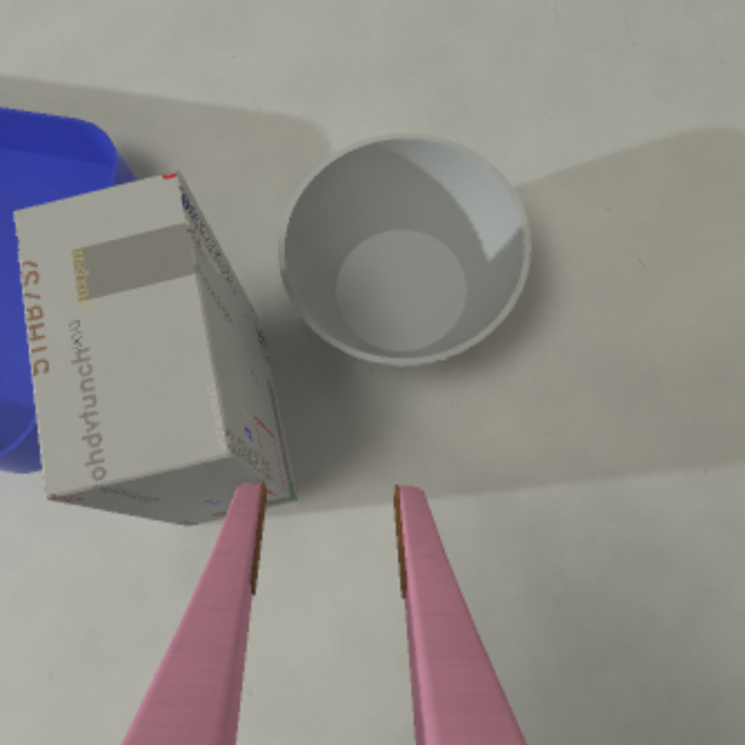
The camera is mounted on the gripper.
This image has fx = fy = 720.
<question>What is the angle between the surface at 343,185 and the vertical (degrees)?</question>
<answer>18°</answer>
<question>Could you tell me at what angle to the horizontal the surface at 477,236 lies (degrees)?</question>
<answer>68°</answer>
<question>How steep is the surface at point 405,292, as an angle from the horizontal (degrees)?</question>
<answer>0°</answer>
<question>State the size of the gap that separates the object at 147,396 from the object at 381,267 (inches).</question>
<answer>0.7 inches</answer>
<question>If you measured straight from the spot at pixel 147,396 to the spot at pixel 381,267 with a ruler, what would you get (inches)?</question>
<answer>6.7 inches</answer>
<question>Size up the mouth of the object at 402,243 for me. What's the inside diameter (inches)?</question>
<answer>3.7 inches</answer>
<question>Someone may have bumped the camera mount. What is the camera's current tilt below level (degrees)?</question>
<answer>75°</answer>
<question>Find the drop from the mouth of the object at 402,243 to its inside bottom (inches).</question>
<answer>1.9 inches</answer>
